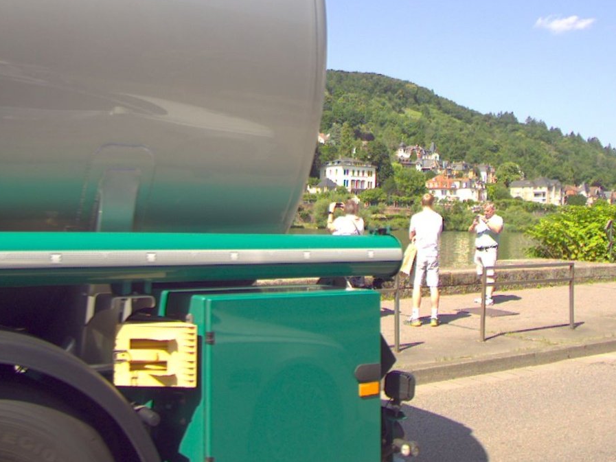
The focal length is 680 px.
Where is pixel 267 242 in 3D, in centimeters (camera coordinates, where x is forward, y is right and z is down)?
(238, -15, 4)

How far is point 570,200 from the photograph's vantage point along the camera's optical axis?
2299 centimetres

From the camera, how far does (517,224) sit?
22152mm

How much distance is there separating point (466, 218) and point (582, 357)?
14.2ft

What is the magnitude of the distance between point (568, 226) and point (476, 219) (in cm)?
1104

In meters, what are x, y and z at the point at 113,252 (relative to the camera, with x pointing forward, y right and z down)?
(2.06, -0.61, 0.06)

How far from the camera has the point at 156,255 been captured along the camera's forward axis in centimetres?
215

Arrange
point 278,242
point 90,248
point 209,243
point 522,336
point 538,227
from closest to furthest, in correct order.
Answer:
point 90,248, point 209,243, point 278,242, point 522,336, point 538,227

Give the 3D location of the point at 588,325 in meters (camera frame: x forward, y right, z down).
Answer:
(9.76, 3.72, 1.21)

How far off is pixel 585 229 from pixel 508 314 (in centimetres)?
1354

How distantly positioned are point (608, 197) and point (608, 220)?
804mm

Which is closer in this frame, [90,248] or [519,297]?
[90,248]

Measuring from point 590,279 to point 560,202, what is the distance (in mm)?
7705

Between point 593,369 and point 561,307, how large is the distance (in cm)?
388

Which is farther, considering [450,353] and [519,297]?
[519,297]

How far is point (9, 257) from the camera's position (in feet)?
6.04

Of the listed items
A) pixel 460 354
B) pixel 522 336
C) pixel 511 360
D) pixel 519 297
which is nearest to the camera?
pixel 460 354

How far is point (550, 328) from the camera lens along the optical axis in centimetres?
939

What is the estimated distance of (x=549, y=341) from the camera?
8.61 m

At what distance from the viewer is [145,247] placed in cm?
213

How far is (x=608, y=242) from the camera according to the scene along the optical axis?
21.6 meters

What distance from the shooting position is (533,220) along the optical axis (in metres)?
22.9

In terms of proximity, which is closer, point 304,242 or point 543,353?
point 304,242
